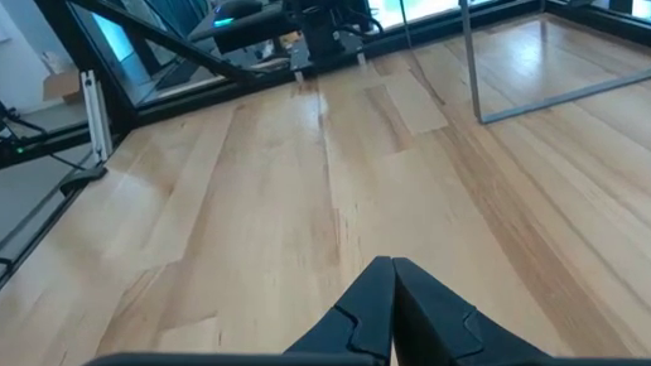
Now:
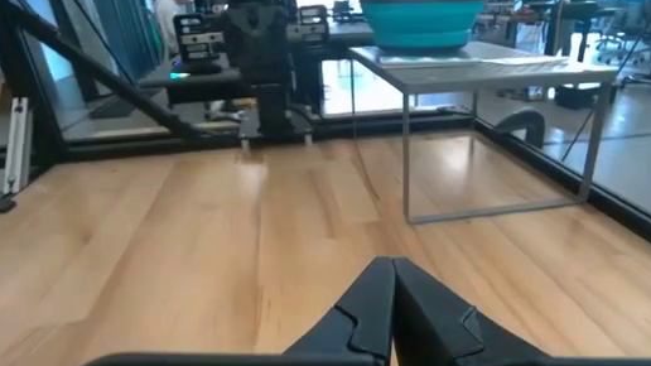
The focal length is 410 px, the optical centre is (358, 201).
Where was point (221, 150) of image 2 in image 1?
[276, 87]
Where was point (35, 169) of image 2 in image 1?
[117, 137]
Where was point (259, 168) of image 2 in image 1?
[316, 97]
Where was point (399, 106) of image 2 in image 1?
[454, 4]
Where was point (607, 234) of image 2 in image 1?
out of view
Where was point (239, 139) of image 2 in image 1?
[291, 72]
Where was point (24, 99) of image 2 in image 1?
[90, 71]
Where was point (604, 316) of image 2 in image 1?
out of view
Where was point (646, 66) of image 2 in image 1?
out of view
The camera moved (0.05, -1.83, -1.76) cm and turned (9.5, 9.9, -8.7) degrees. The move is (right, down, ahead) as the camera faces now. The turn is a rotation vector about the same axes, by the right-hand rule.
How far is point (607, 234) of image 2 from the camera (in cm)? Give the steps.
Same point in image 1: out of view, so can't triangulate
Estimated depth ≈ 42.7 cm
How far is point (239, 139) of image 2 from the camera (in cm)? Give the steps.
Same point in image 1: (291, 72)
Lens distortion: small
Without the rotation = (291, 72) rotated by (-9.5, -9.9, 8.7) degrees = (235, 126)
Disparity in y = 126 - 139 = -13 px
Pixels from centre = 126 - 201 = -75 px
Depth = (focal length × move down - pixels from centre × move ahead) / disparity = (410 × (-1.83) - (-75) × (-1.76)) / (-13) = (-750.3 - 132) / (-13) = -882.3 / (-13) = 67.9 cm
